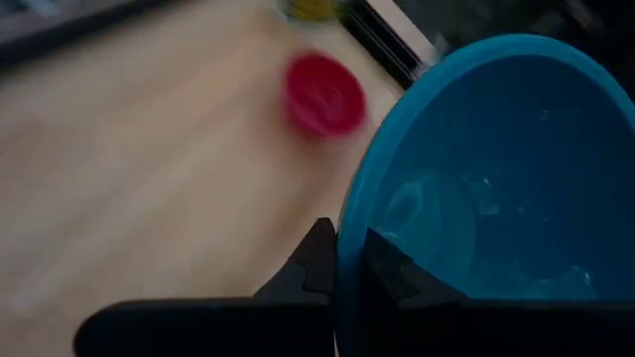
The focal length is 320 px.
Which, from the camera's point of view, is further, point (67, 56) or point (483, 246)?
point (67, 56)

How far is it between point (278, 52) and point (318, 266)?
0.413 m

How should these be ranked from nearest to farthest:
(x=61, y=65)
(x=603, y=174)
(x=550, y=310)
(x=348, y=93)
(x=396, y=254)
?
(x=550, y=310) → (x=396, y=254) → (x=603, y=174) → (x=61, y=65) → (x=348, y=93)

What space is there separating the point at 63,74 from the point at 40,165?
9.0 centimetres

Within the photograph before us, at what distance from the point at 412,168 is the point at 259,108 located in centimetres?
28.5

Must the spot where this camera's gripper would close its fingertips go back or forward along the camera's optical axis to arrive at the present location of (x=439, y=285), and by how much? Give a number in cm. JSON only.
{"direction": "back", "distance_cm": 4.6}

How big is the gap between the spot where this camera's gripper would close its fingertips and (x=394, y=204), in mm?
30

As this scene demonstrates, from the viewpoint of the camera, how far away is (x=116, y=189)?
27.4 centimetres

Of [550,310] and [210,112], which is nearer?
[550,310]

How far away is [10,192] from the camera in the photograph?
0.237 metres

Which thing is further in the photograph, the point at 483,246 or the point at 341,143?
the point at 341,143

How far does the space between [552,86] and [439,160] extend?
51 millimetres

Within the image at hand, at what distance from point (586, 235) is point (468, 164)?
6.9cm

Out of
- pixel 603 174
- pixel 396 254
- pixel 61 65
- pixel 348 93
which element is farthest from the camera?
pixel 348 93

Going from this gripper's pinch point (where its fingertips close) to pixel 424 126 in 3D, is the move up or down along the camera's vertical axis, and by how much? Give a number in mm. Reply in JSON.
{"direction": "up", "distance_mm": 41}

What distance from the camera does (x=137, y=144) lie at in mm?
296

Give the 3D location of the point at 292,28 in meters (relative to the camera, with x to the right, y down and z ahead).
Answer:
(-0.040, -0.222, 0.464)

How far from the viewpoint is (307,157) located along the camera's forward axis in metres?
0.388

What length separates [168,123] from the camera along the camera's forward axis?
318 millimetres

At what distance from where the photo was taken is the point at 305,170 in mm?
380

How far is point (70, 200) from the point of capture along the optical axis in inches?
10.00

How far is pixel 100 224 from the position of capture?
0.258 m

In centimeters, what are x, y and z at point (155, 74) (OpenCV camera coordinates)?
(-17.1, -11.1, 33.1)

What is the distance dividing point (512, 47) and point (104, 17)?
1.203 ft

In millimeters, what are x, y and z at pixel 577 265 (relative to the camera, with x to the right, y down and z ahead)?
(123, 40, 151)

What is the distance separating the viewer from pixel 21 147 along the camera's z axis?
0.251 m

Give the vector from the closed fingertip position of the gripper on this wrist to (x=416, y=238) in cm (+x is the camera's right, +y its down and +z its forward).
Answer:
(3.0, 0.5, 2.5)
